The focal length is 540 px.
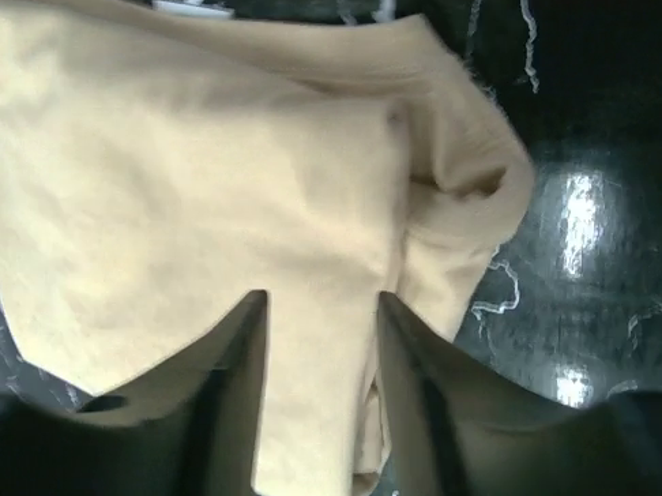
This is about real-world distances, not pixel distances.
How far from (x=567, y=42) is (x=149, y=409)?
136 millimetres

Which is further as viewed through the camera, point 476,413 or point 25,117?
point 25,117

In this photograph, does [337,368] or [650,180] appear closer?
[650,180]

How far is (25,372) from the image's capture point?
0.410 m

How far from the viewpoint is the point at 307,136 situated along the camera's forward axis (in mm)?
157

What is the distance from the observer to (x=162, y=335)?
0.241 meters

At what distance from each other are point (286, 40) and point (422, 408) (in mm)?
129

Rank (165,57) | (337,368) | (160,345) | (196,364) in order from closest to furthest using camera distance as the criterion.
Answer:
(196,364) → (165,57) → (337,368) → (160,345)

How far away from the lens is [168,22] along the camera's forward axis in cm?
18.3

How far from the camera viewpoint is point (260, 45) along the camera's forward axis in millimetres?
171

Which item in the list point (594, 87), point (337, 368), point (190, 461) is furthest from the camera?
point (337, 368)

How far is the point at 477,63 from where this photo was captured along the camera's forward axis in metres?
0.154

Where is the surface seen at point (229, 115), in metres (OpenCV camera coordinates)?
(-0.031, -0.041, 0.163)

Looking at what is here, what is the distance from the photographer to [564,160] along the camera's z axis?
0.522ft

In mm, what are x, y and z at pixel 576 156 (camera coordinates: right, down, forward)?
(73, -27, 157)

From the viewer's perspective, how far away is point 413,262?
173mm

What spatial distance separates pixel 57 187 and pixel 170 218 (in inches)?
2.14

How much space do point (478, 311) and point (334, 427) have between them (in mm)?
73

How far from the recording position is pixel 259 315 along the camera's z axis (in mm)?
127

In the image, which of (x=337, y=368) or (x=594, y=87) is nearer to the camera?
(x=594, y=87)

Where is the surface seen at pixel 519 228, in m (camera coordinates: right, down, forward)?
(0.063, -0.007, 0.177)

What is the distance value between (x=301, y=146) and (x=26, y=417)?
0.426 feet

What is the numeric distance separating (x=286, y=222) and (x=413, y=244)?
0.044 m
